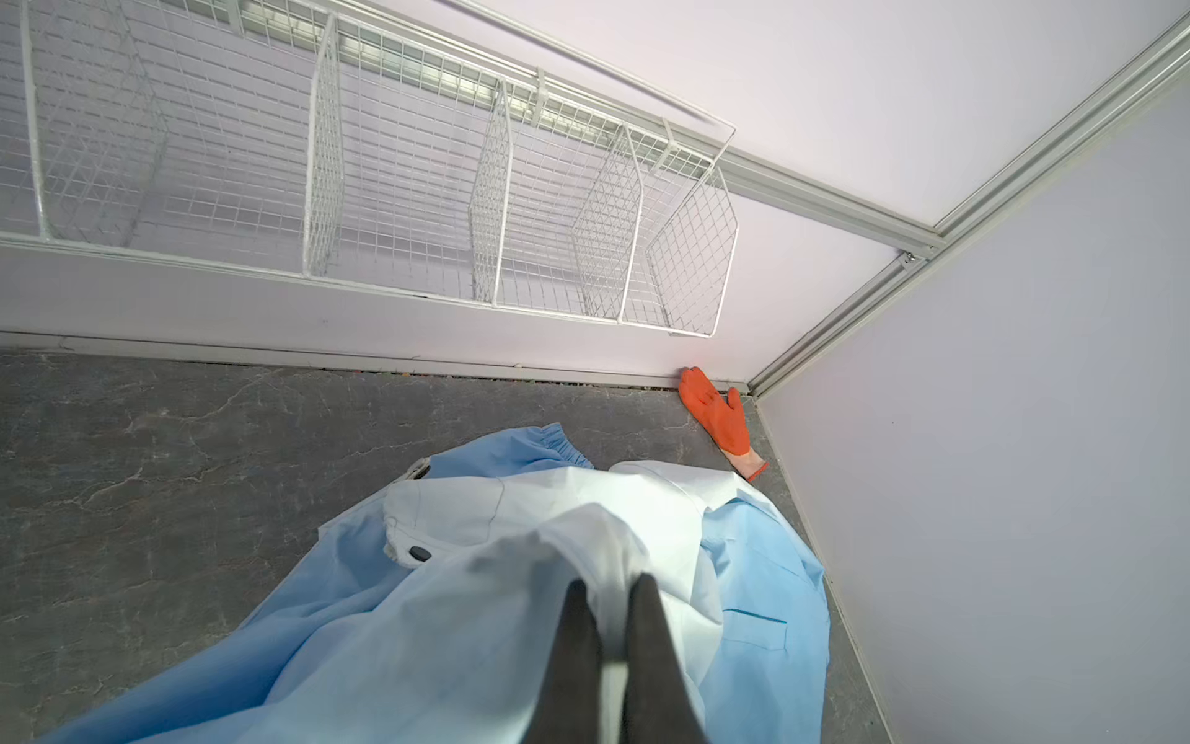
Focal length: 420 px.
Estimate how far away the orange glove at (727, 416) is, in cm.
74.1
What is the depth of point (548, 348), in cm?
66.3
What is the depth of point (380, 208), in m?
0.425
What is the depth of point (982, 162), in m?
0.526
